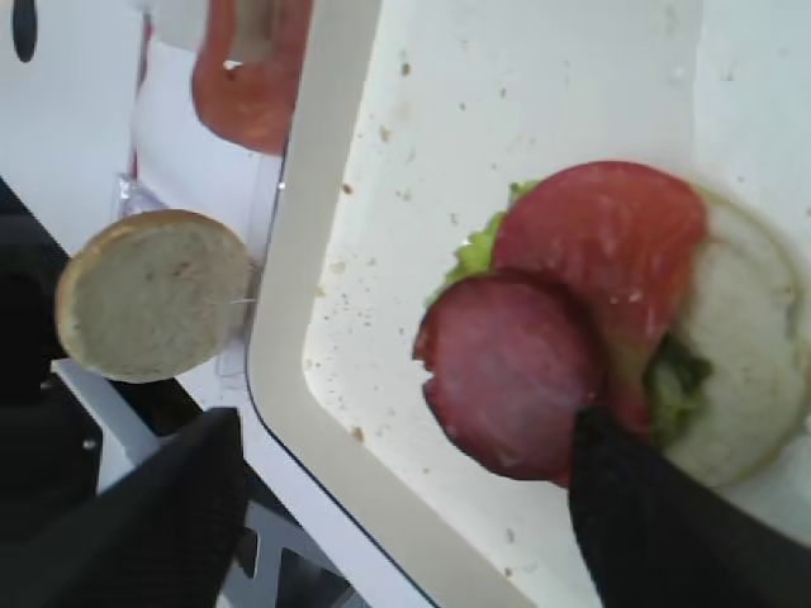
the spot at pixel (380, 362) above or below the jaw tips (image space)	Above.
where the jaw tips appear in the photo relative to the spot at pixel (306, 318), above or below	Below.
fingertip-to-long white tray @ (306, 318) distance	16.3 centimeters.
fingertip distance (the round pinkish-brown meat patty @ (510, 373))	4.9 centimeters.
